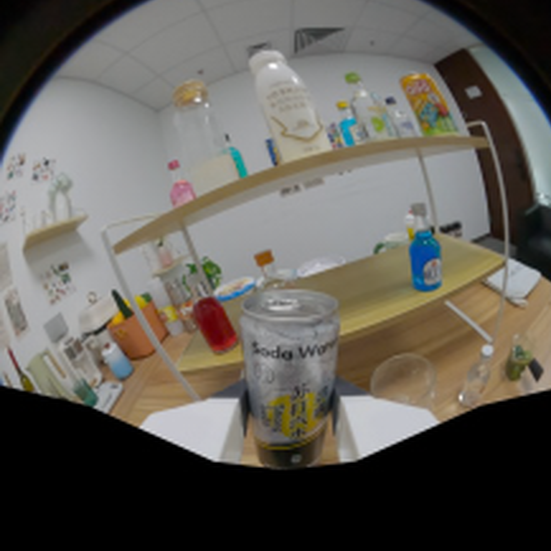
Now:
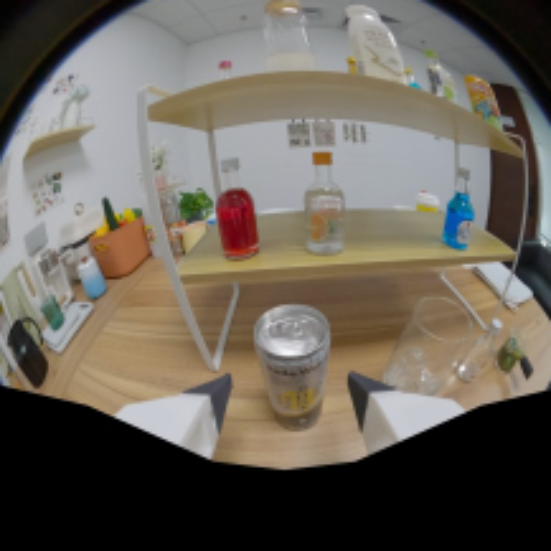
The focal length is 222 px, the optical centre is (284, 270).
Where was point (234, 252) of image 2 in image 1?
[218, 347]
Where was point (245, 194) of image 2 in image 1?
[212, 301]
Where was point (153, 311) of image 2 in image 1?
[176, 387]
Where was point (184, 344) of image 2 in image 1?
hidden
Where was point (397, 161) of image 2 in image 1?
[386, 180]
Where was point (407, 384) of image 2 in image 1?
hidden
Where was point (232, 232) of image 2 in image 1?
[210, 333]
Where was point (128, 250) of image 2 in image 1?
[146, 333]
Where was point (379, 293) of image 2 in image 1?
[378, 337]
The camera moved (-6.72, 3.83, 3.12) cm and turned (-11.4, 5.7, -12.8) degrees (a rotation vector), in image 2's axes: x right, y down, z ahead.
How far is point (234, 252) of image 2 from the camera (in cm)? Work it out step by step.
Match in image 1: (218, 347)
Lens distortion: too large to triangulate
Depth ≈ 21.5 cm
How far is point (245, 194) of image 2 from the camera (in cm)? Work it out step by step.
Match in image 1: (212, 301)
Lens distortion: small
With the camera's turn undone = (212, 301) rotated by (11.4, -5.7, 12.8) degrees = (187, 237)
Shift in x = 187 - 245 = -58 px
Pixels from centre = 187 - 284 = -97 px
Depth = (focal length * move right - pixels from centre * move ahead) / shift = (222 * (-6.72) - (-97) * 3.12) / (-58) = (-1491.84 - (-302.64)) / (-58) = -1189.2 / (-58) = 20.5 cm
